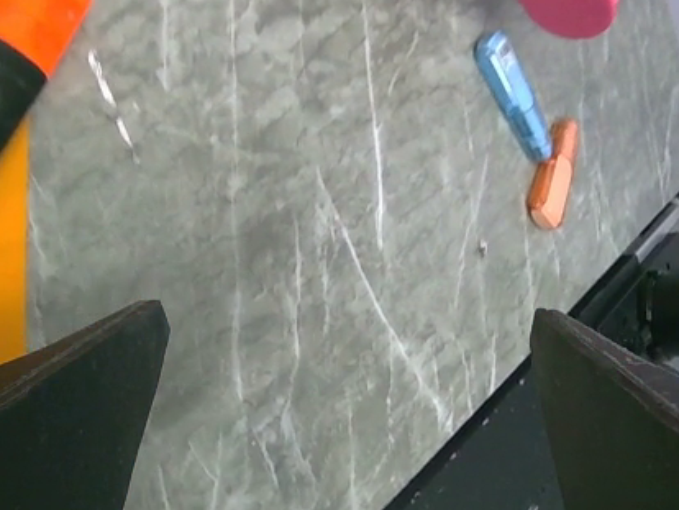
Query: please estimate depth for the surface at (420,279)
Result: 12.4 in.
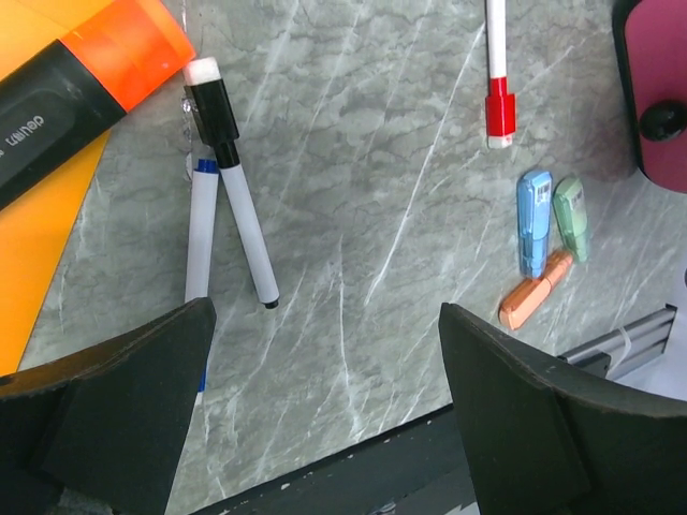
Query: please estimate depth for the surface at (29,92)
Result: 4.9 in.
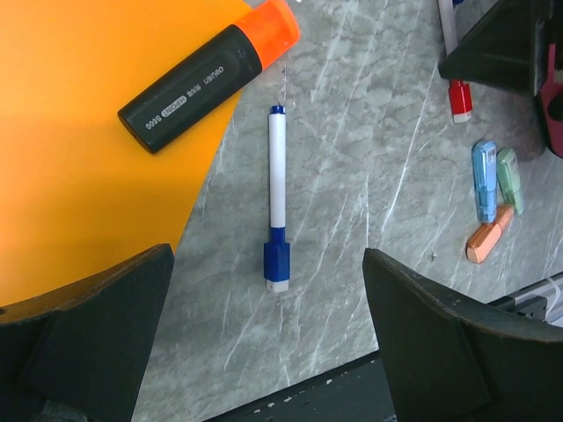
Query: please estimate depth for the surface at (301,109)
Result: 8.5 in.
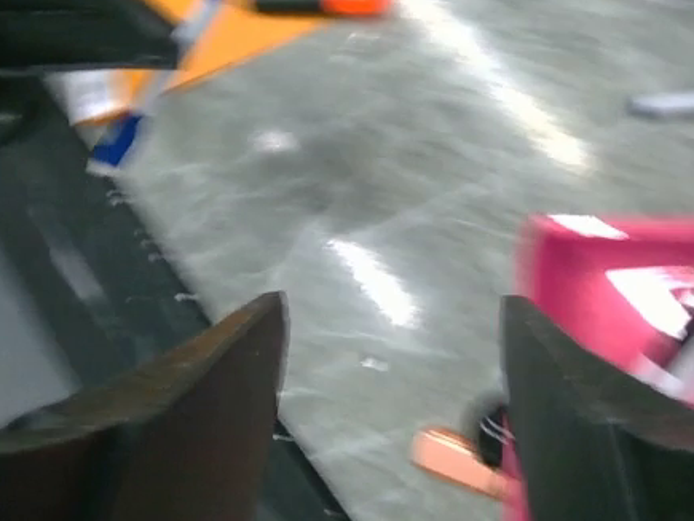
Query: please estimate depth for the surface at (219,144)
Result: 18.2 in.
